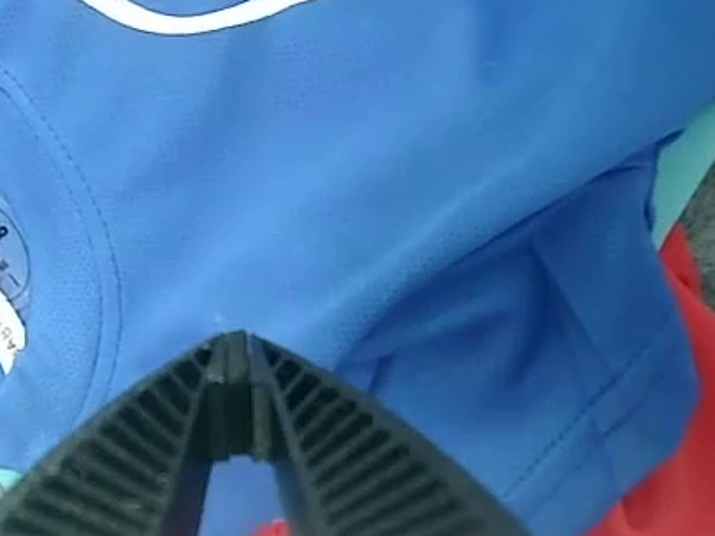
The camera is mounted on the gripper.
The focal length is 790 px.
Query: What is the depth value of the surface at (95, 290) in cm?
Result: 18.3
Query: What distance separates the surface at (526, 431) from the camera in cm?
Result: 17.7
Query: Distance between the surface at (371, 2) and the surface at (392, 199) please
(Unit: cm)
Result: 4.5
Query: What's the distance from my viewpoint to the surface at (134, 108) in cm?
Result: 17.8
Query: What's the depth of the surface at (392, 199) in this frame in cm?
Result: 16.4
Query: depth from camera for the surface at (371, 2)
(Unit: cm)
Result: 17.3
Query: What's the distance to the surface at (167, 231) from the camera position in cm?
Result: 18.0
